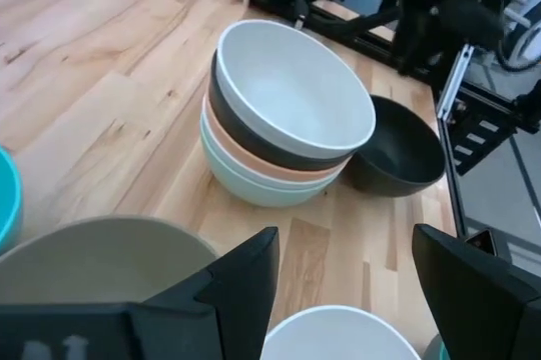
1. right shift needed to reach the black bowl at pixel (397, 164)?
yes
2. How far forward, along the gripper's axis, is the black bowl at pixel (397, 164) from the tips of the jaws?
35.6 centimetres
3. The turquoise bowl at pixel (5, 175) closer than 10 centimetres to the fingertips?
no
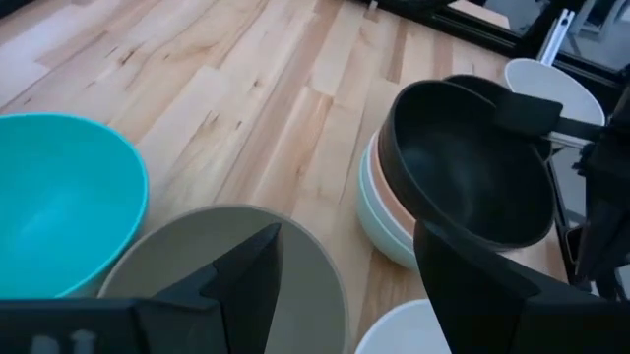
4. right shift needed to reach the black bowl at pixel (467, 176)?
yes
5. How far forward, along the gripper's axis, is the black bowl at pixel (467, 176) from the tips of the jaws?
18.6 centimetres
6. The grey-taupe bowl at pixel (180, 247) closer than 20 centimetres to the fingertips?
yes
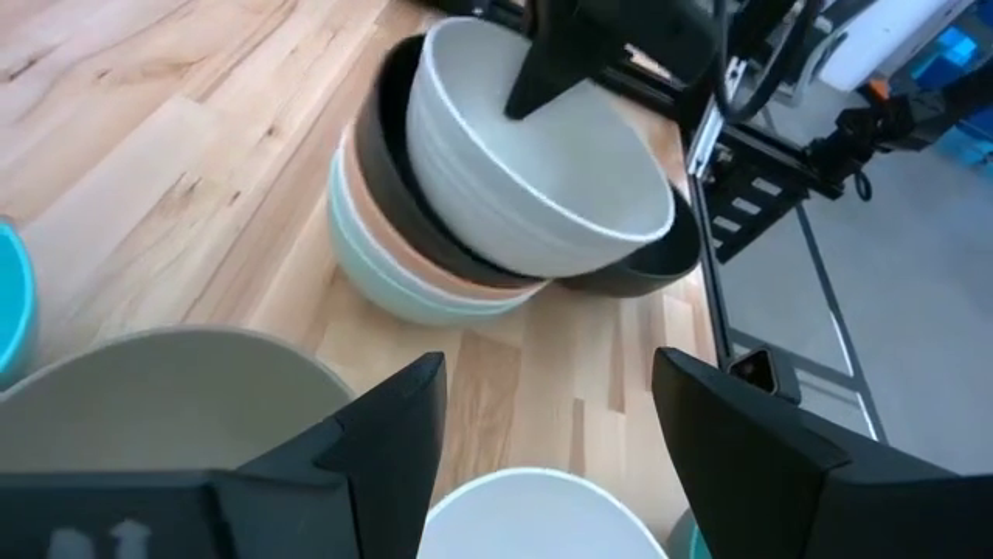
7. right shift needed to reach the turquoise bowl at pixel (19, 297)?
no
8. How far forward, along the gripper's axis, is the turquoise bowl at pixel (19, 297) from the tips of the jaws?
9.3 centimetres
9. The black bowl at pixel (663, 261) closer than 80 centimetres to the fingertips?
yes
